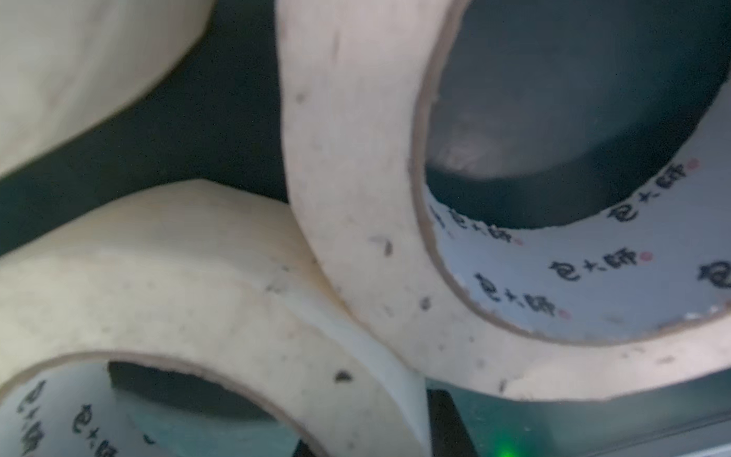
If I'm looking through this camera, how far away is the leaning roll at (356, 166) in cm? Write numbers in words.
Five centimetres
If I'm looking through this camera, how far away is the spot at pixel (35, 455) in cm? Write numbers in words.
Nine centimetres
If I'm looking through this camera, how far away is the spot at pixel (125, 429) in cm? Write numbers in words.
Eleven centimetres
If I'm looking through this camera, how far away is the spot at pixel (603, 20) in cm? Write numbers in words.
Eight centimetres
If I'm looking through this camera, how far away is the spot at pixel (589, 29) in cm? Write numbers in words.
Eight centimetres
If I'm looking through this camera, how far away is the spot at pixel (591, 168) in cm? Write numbers in words.
Nine centimetres
Say the depth of the spot at pixel (626, 78). Measure in cm. Write numbers in words.
Eight centimetres
is the spot at pixel (513, 117) further away than 5 centimetres from cam
Return a boolean.
True
